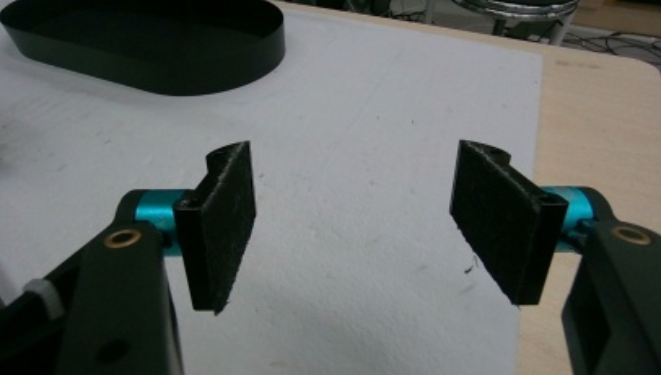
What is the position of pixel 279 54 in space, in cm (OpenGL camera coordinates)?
(-4.6, 11.8, -31.4)

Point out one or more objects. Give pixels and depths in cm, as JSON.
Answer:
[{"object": "tray", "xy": [144, 39], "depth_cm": 35.9}]

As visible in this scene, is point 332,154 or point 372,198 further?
point 332,154

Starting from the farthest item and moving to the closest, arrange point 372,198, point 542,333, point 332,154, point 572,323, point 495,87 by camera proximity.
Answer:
1. point 495,87
2. point 332,154
3. point 372,198
4. point 542,333
5. point 572,323

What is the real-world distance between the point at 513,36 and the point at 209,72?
1923mm

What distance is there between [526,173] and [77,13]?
496mm

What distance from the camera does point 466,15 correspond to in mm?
2065

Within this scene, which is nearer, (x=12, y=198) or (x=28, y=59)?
(x=12, y=198)

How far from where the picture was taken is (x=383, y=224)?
0.622 feet

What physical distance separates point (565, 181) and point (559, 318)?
96 millimetres

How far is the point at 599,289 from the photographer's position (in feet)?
0.212

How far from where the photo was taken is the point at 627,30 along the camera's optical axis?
182.1 cm

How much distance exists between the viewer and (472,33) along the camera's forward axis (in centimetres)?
39.6

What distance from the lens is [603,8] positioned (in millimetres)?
1801

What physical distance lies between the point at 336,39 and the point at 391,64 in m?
0.074

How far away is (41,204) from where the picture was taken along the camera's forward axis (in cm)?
20.0

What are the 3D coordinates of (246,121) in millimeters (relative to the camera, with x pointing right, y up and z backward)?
(-61, 48, -258)

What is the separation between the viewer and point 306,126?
25.3 cm
